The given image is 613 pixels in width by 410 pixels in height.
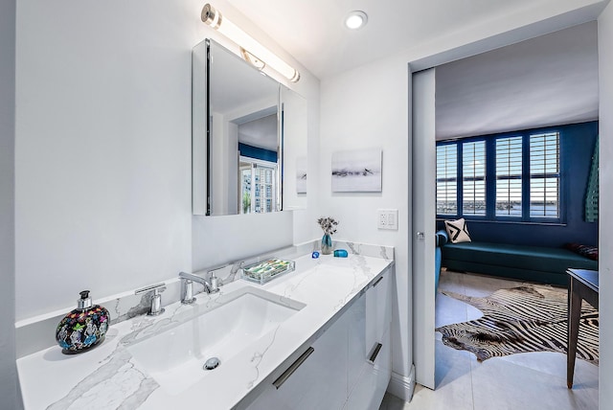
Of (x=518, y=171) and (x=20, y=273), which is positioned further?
(x=518, y=171)

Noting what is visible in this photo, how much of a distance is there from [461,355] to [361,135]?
185cm

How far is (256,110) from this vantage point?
124 cm

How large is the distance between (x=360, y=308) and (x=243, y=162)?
87 cm

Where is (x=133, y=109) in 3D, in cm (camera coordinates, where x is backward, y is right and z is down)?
(-85, -61, -33)

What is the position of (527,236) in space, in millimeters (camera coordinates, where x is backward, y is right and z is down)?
(-4109, 3755, 529)

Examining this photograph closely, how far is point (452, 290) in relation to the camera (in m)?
3.21

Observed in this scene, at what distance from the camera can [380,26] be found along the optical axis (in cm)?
130

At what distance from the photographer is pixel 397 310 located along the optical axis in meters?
1.55

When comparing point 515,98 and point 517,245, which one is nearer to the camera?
point 515,98

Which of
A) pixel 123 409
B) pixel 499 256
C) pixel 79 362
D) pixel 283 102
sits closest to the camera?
pixel 123 409

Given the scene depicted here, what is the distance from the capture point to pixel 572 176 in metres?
3.76

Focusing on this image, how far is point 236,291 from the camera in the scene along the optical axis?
3.45ft

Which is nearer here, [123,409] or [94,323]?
[123,409]

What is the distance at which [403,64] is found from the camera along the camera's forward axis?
1514 millimetres

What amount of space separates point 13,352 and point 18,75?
28.6 inches

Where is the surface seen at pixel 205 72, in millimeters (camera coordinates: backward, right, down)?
(-996, -417, -547)

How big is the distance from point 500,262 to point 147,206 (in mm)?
4513

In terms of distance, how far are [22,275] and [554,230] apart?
5767mm

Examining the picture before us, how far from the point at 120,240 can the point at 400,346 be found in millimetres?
1626

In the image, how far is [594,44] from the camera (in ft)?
5.77

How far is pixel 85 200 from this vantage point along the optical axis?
75 centimetres

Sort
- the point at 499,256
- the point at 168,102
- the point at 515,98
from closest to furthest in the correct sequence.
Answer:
the point at 168,102 → the point at 515,98 → the point at 499,256
